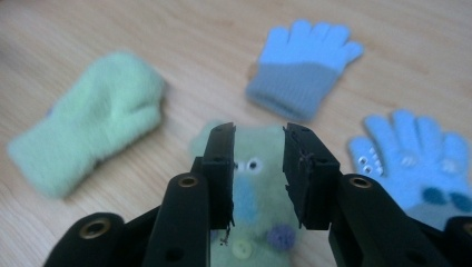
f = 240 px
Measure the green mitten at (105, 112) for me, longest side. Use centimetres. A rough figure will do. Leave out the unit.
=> 11
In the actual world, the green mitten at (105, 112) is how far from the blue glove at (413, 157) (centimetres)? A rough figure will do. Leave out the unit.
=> 22
